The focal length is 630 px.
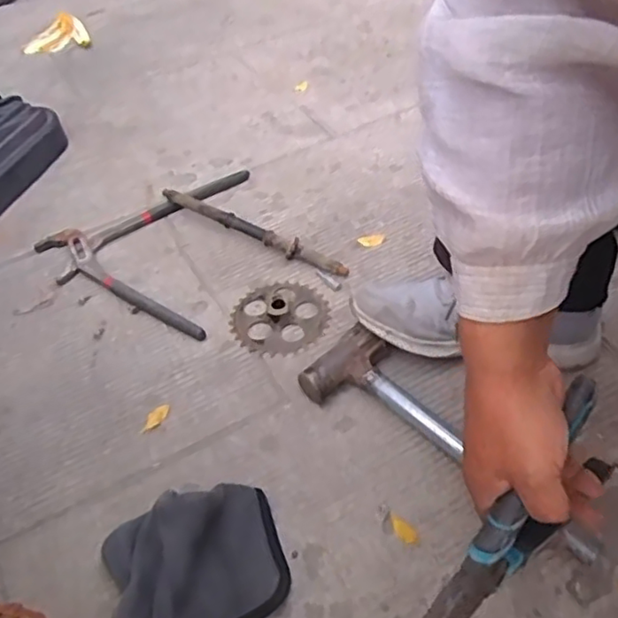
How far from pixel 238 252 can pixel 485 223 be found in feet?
1.574

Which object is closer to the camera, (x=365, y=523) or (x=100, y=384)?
(x=365, y=523)

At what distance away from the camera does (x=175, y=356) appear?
67.3 cm

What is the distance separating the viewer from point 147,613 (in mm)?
450

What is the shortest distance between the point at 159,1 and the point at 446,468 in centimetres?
126.5

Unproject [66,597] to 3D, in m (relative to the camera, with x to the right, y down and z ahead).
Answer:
(-0.196, 0.234, 0.508)

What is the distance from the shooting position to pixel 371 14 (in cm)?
129.3

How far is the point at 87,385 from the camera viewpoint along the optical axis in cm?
65.4

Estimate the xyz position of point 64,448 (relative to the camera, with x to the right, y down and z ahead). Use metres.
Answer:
(-0.236, 0.134, 0.602)

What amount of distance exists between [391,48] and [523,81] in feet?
3.082

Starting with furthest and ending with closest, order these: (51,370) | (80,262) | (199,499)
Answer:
(80,262) → (51,370) → (199,499)

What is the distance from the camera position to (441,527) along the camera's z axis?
1.701 ft

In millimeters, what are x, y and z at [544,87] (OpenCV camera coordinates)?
(118, -111, 313)

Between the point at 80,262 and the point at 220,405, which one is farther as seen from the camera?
the point at 80,262

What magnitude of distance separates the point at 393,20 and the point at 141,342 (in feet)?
2.962

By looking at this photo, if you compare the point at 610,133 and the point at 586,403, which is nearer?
the point at 610,133

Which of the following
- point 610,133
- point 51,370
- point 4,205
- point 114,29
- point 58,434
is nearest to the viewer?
point 610,133

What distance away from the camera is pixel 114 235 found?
2.693ft

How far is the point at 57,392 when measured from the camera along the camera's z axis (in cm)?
65.4

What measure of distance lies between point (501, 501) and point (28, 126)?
2.886 feet

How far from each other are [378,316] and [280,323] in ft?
0.412

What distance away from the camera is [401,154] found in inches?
35.59

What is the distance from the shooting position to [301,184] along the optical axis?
2.888 ft
